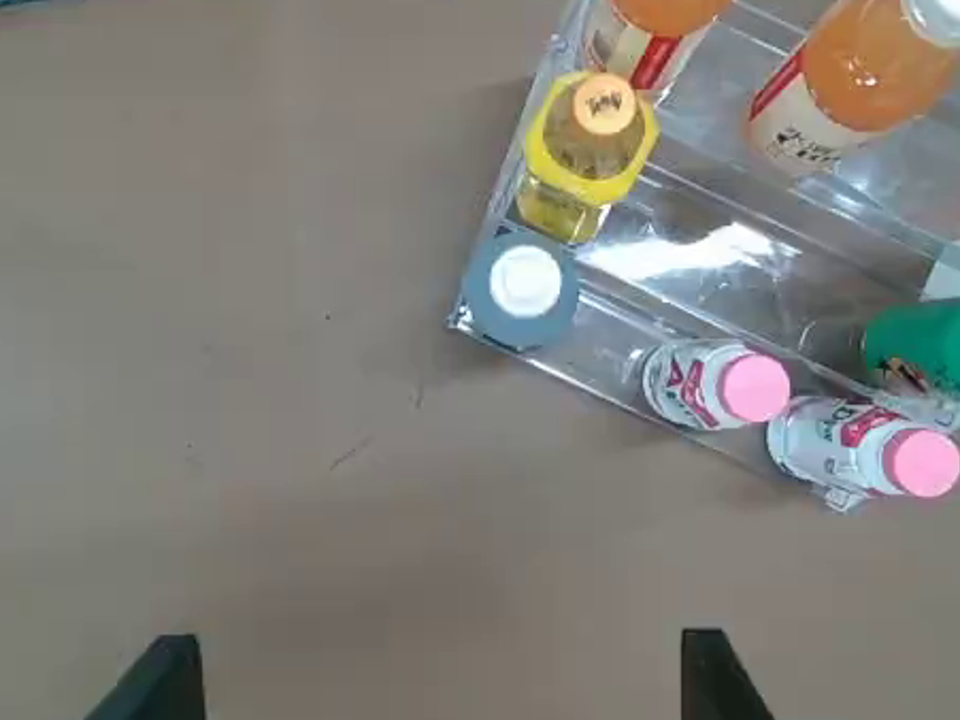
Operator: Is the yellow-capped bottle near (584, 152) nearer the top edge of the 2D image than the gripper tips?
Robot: Yes.
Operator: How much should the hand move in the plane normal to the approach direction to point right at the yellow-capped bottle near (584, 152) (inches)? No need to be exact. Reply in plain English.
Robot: Aligning the claw with the yellow-capped bottle near (584, 152) in the gripper frame takes 2 inches to the right and 5 inches up.
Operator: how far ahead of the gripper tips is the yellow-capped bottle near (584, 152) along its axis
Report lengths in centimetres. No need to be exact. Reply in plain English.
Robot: The approach-axis offset between the TCP and the yellow-capped bottle near (584, 152) is 25 centimetres.
